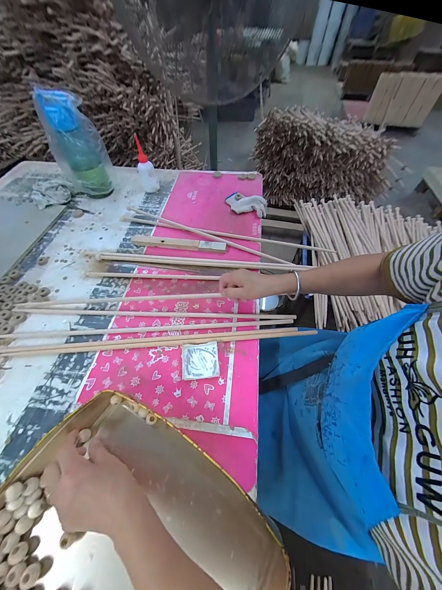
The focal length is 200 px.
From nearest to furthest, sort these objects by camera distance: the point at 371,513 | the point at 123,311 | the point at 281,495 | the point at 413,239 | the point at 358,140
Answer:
the point at 371,513, the point at 281,495, the point at 123,311, the point at 413,239, the point at 358,140

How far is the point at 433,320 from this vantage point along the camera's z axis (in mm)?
207

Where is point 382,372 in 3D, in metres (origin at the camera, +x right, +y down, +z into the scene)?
(0.191, 0.091, 0.236)

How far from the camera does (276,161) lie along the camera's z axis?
141.1 centimetres

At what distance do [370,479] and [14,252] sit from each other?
3.035 feet

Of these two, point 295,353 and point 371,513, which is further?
point 295,353

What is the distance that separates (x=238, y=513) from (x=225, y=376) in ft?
0.640

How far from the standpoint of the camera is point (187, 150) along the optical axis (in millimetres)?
1712

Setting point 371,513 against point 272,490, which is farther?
point 272,490

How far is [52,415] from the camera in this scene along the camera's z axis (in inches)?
14.95

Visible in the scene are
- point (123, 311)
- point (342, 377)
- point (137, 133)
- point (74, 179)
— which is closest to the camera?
point (342, 377)

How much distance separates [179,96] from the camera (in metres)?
1.719

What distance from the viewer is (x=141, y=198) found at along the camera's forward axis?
2.522 feet

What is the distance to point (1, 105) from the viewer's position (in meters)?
1.091

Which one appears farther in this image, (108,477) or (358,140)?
(358,140)

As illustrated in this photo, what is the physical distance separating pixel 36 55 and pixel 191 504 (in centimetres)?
189.9

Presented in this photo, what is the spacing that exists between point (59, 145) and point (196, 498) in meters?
0.960

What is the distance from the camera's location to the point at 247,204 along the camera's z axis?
695 mm

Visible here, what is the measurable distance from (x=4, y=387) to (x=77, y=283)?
0.869 ft

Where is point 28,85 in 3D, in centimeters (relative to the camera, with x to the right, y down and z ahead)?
(-97.7, -106.0, 101.7)

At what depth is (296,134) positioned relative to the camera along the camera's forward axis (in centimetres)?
123.3

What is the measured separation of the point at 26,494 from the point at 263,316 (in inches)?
19.37

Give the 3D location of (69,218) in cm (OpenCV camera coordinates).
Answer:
(-52.9, -26.8, 70.2)
